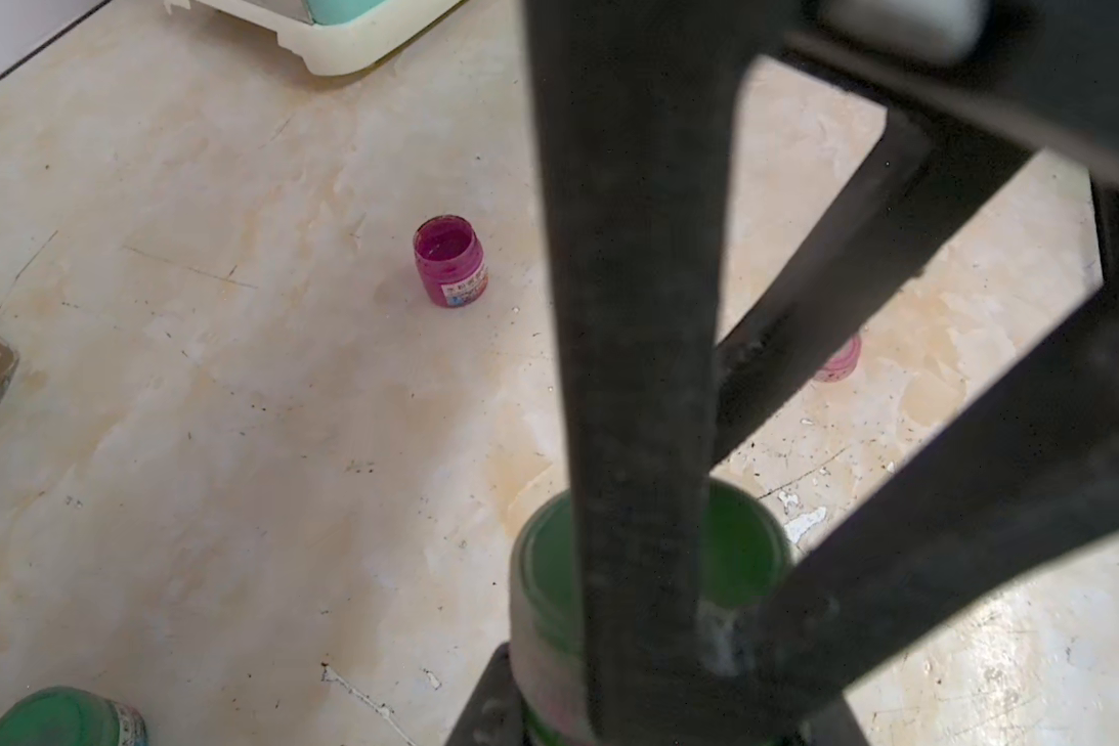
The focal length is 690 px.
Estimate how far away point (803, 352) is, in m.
0.094
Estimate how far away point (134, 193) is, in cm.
40.3
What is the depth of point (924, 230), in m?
0.089
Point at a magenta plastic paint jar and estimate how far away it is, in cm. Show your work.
Position in the image: (447, 251)
Endpoints: (441, 216), (459, 306)
Span in pixels = sqrt((459 - 441)**2 + (306 - 216)**2) = 92 px
Physical span ~ 4.4 cm
Depth = focal length * physical span / span in pixels = 690 * 4.4 / 92 = 33.0 cm
